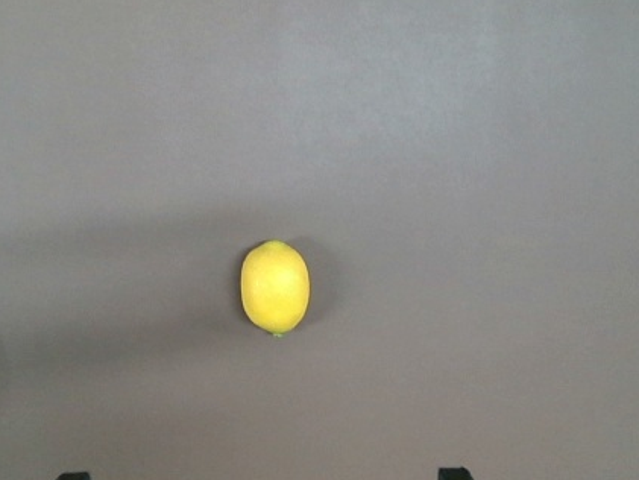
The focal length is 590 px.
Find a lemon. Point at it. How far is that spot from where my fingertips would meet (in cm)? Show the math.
Where the fingertips would meet: pixel (267, 477), depth ≈ 16.4 cm
Lemon: pixel (275, 287), depth ≈ 50.9 cm
Ahead = object depth - fingertip depth = 50.9 - 16.4 = 34.5 cm
Right of the fingertips ≈ -1.5 cm
Down from the fingertips ≈ -3.9 cm
Distance = √(ahead² + right² + down²) = √(34.5² + (-1.5)² + (-3.9)²) = 34.8 cm
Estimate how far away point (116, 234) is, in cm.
55.3
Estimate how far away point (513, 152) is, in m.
0.548
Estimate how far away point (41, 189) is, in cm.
54.3
